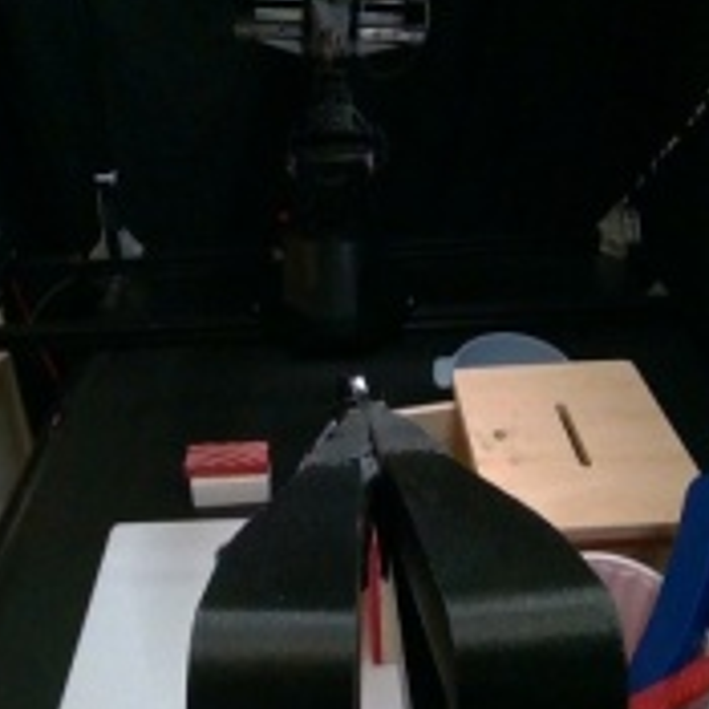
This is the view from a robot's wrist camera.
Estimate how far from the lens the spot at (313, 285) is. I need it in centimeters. 65.4 cm
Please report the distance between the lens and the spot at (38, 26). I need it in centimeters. 81.6 cm
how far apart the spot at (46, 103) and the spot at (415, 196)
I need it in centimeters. 52.2 cm
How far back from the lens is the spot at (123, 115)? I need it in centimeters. 86.8 cm
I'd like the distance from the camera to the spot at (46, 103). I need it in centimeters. 84.5 cm
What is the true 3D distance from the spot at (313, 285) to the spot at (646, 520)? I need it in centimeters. 35.9 cm
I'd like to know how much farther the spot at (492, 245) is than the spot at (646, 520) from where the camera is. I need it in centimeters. 51.9 cm
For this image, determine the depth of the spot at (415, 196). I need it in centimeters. 93.0 cm
